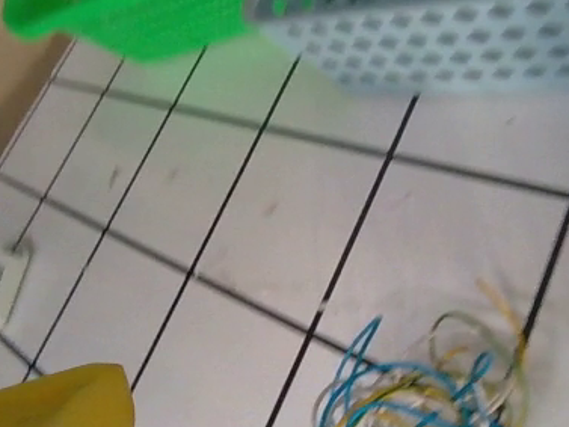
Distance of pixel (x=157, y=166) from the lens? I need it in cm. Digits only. 43.0
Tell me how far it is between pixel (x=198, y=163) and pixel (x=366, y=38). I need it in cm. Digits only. 17.2
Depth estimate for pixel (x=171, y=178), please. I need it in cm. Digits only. 41.6
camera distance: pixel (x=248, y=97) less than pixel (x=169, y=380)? no
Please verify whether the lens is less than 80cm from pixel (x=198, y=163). yes
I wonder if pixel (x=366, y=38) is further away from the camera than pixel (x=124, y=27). no
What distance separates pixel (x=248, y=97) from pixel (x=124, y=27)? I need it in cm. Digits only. 9.7
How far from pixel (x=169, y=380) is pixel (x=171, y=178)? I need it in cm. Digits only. 13.7
